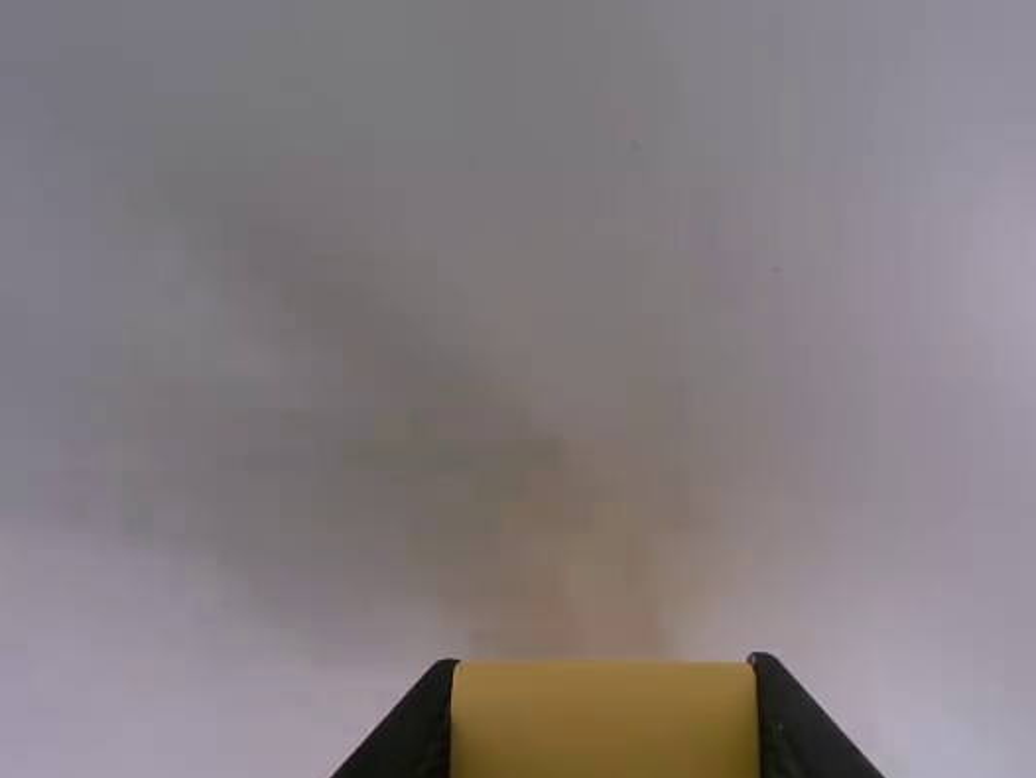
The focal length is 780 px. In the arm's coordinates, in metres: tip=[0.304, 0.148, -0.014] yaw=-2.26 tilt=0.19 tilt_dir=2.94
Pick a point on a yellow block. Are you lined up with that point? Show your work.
Yellow block: pixel (605, 775)
Spot straight below the gripper: (602, 700)
Error right in the image: about -0.001 m
Error up in the image: about 0.006 m (measured in the arm's xy plane; from this camera angle, the point appears below the landing spot)
Image right, in the arm's axes = (cos(yaw), sin(yaw)) = (cos(-2.26), sin(-2.26)) = (-0.636, -0.772)
Image up, in the arm's axes = (-sin(yaw), cos(yaw)) = (0.772, -0.636)
Move = error right * image right + error up * image up = -0.001 * (-0.636, -0.772) + 0.006 * (0.772, -0.636) = (0.005, -0.003) m
Target = tip + move = (0.304, 0.148) + (0.005, -0.003) = (0.309, 0.145) m
Distance to move = sqrt(0.005^2 + (-0.003)^2) = 0.006 m
Lined up (within 0.02 m)? 0.006 < 0.02, so yes
